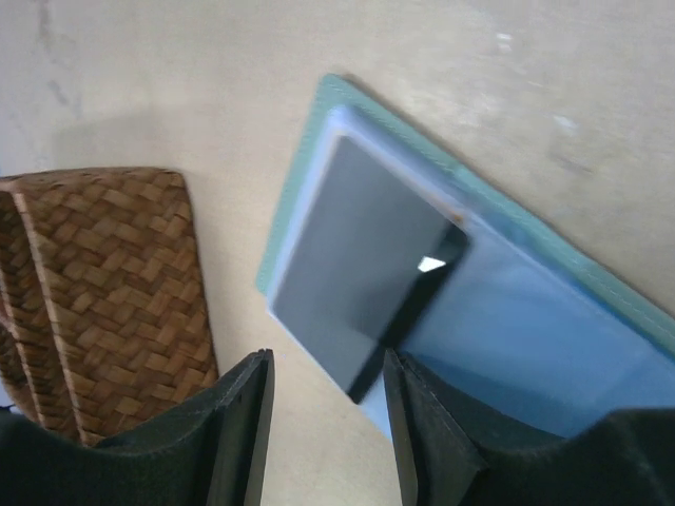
Let me know the depth of the surface at (416,99).
[A] 10 cm
[B] 14 cm
=> B
Let me know the depth of the surface at (129,56).
[A] 81 cm
[B] 46 cm
[C] 26 cm
=> C
Let me know the depth of the surface at (386,136).
[A] 15 cm
[B] 8 cm
=> A
Let me know the depth of the surface at (252,66).
[A] 19 cm
[B] 12 cm
=> A
Let me know the depth of the surface at (494,294).
[A] 13 cm
[B] 8 cm
[C] 5 cm
[D] 20 cm
=> A
Let me know the depth of the surface at (21,59).
[A] 40 cm
[B] 81 cm
[C] 57 cm
=> A
Camera-to-surface at (584,160) range?
[A] 6 cm
[B] 11 cm
=> B
The surface at (252,66) is how far from the surface at (21,59)?
[A] 19 cm
[B] 34 cm
=> B
